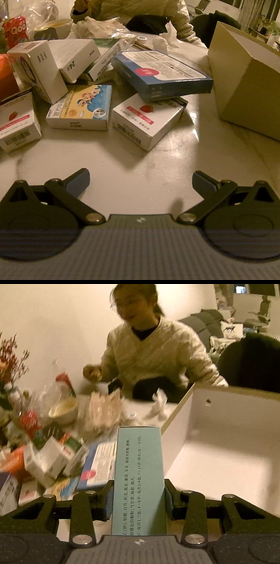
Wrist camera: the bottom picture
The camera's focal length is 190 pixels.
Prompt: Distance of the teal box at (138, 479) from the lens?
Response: 0.119 metres.

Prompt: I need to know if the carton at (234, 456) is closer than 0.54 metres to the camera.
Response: Yes.

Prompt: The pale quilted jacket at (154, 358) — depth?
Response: 0.799 metres.

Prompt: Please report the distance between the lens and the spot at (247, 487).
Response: 0.318 metres.

